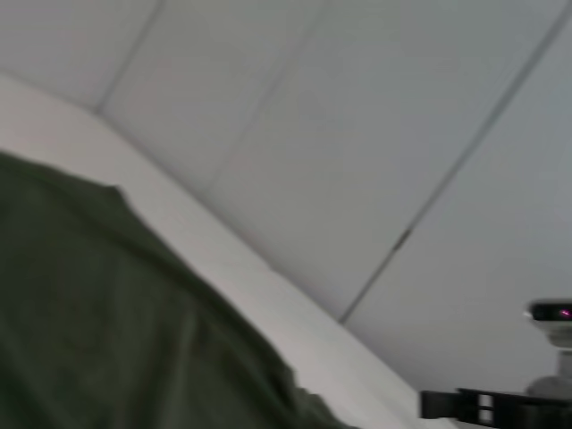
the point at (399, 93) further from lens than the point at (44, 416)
yes
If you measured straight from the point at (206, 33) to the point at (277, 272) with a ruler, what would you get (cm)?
Between the point at (206, 33) and the point at (277, 272), the distance is 54 centimeters.
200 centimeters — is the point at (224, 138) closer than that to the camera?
yes
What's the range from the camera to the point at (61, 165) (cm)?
The point at (61, 165) has a depth from the camera of 75 centimeters.
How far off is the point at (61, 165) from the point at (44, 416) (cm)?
The real-world distance between the point at (44, 416) and the point at (61, 165) is approximately 52 centimeters.
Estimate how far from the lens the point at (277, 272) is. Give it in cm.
The z-distance from the camera to the point at (277, 272) is 104 centimeters.
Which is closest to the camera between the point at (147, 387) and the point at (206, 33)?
In the depth comparison of the point at (147, 387) and the point at (206, 33), the closer one is the point at (147, 387).
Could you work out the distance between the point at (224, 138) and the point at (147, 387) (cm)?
The direct distance between the point at (224, 138) and the point at (147, 387) works out to 79 centimeters.
